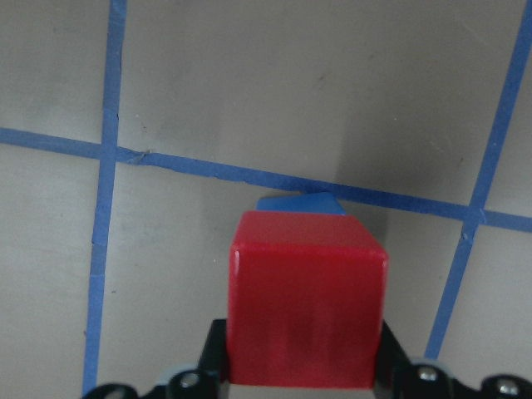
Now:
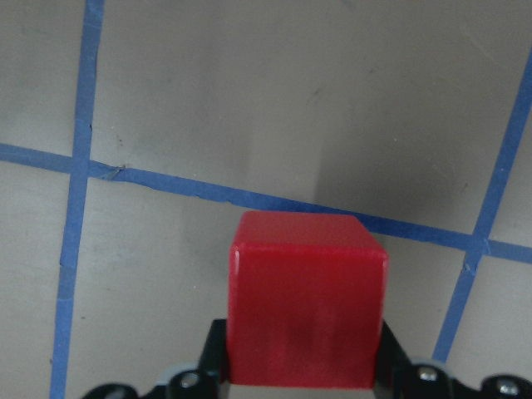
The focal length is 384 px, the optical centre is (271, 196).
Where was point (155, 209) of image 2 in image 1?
[177, 189]
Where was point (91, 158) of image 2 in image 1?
[118, 144]
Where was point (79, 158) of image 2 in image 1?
[107, 145]
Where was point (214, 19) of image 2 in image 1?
[226, 14]
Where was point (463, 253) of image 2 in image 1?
[461, 223]
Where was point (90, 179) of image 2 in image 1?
[117, 163]
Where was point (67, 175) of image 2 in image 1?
[97, 161]
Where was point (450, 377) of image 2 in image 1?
on the gripper
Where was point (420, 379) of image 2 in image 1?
on the gripper
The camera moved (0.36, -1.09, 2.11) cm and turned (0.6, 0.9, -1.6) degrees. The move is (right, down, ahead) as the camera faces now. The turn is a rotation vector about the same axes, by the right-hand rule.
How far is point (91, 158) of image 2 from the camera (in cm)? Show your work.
Match in image 1: (118, 144)
Lens distortion: small
Without the rotation = (118, 144) rotated by (-0.6, -0.9, 1.6) degrees = (113, 143)
Parallax in x = 113 - 91 = 22 px
Pixels from centre = 113 - 271 = -158 px
Depth = (focal length * move right - pixels from centre * move ahead) / parallax = (384 * 0.36 - (-158) * 2.11) / 22 = (138.24 - (-333.38)) / 22 = 471.62 / 22 = 21.4 cm
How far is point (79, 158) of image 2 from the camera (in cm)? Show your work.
Match in image 1: (107, 145)
Lens distortion: small
Without the rotation = (107, 145) rotated by (-0.6, -0.9, 1.6) degrees = (102, 144)
Parallax in x = 102 - 79 = 23 px
Pixels from centre = 102 - 271 = -169 px
Depth = (focal length * move right - pixels from centre * move ahead) / parallax = (384 * 0.36 - (-169) * 2.11) / 23 = (138.24 - (-356.59)) / 23 = 494.83 / 23 = 21.5 cm
